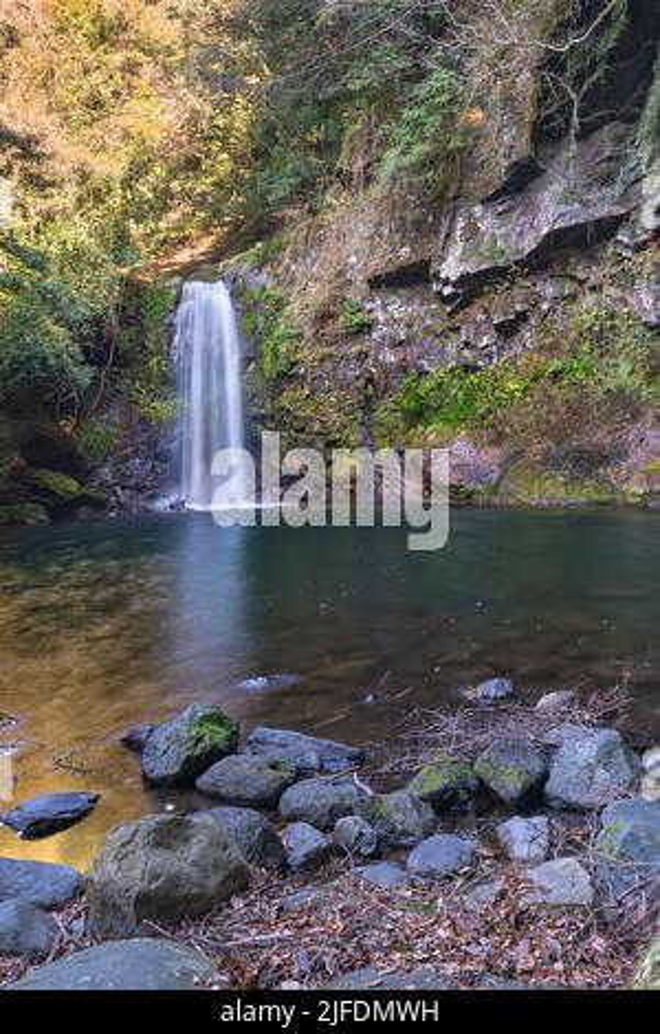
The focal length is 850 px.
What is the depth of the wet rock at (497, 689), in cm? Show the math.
Opposite edges: (475, 696), (513, 684)
Actual size ≈ 26.1 cm
Apparent size = sqrt((513 - 475)^2 + (696 - 684)^2) = 40 px
Distance = focal length * actual size / apparent size = 850 * 26.1 / 40 = 554.6 cm
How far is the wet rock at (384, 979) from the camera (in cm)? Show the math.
Opposite edges: (329, 983), (456, 983)
Actual size ≈ 34.5 cm
Apparent size = 456 - 329 = 127 px
Distance = focal length * actual size / apparent size = 850 * 34.5 / 127 = 230.9 cm
